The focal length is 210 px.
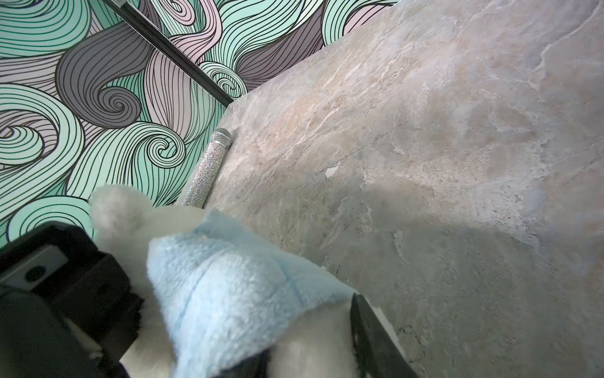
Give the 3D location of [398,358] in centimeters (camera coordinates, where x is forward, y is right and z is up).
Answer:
(6.2, 2.5, -4.7)

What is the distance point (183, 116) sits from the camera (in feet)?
2.279

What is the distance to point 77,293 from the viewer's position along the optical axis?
0.093 metres

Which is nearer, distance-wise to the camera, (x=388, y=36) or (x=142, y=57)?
(x=388, y=36)

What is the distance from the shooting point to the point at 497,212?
0.149 m

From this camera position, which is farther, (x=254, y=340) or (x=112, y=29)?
(x=112, y=29)

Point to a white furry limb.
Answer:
(313, 347)

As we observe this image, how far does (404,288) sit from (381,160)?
121mm

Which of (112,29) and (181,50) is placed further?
(181,50)

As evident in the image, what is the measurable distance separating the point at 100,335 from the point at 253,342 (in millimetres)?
89

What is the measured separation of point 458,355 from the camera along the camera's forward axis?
0.129m

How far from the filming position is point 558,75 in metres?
0.164

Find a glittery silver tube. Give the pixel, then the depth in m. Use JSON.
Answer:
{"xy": [209, 167], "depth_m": 0.493}

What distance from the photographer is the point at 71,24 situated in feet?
1.696

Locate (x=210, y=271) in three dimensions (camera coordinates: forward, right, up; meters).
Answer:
(0.086, -0.041, -0.032)

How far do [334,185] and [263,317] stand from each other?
197 millimetres

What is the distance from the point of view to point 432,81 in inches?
9.38

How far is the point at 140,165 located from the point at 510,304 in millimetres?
785

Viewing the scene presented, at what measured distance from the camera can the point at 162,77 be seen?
653mm
